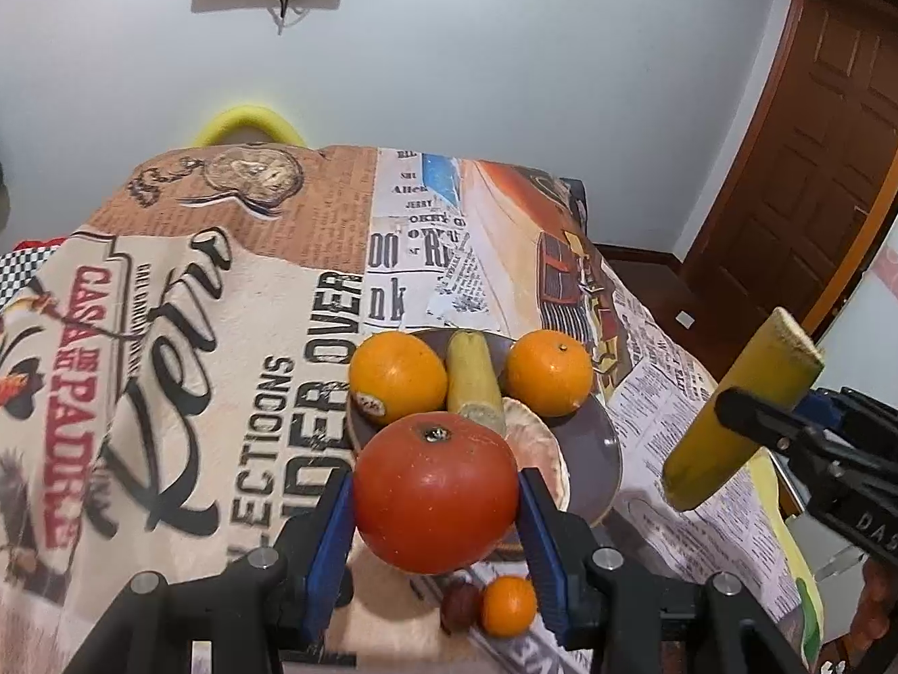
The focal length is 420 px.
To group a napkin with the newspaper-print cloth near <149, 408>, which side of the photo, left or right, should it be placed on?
left
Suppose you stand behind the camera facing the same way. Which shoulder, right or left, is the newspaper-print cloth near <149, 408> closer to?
left
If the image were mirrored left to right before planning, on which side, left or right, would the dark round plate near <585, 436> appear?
left
